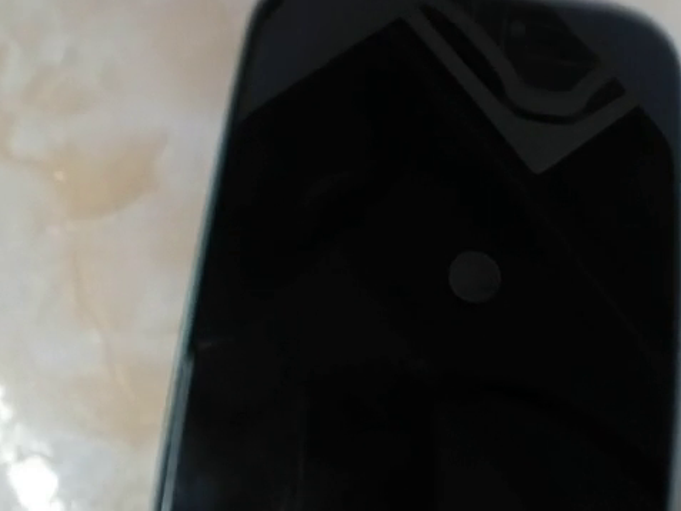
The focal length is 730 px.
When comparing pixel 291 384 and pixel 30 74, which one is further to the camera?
pixel 30 74

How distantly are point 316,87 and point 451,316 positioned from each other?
4.1 centimetres

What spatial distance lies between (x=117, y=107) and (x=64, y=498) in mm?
64

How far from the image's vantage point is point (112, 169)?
0.117m

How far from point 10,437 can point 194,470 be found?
31mm

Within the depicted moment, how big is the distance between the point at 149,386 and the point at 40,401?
1.8 centimetres

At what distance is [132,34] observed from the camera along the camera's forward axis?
0.124 meters

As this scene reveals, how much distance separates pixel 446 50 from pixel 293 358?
54 mm

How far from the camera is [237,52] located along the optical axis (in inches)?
4.81

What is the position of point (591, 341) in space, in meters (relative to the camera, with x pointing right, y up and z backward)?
(0.037, -0.013, -0.103)

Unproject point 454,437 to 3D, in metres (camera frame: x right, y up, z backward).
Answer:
(0.016, -0.025, -0.098)

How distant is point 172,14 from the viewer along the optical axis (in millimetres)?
125

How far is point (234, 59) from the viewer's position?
12.2cm

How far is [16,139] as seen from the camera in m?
0.119

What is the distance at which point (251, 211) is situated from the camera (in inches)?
4.21

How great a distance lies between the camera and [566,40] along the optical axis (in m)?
0.113

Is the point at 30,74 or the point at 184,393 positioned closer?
the point at 184,393

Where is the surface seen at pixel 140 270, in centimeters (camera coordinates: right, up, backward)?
(-3.1, -0.2, -11.2)

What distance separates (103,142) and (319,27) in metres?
0.041

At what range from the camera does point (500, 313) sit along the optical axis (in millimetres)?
103
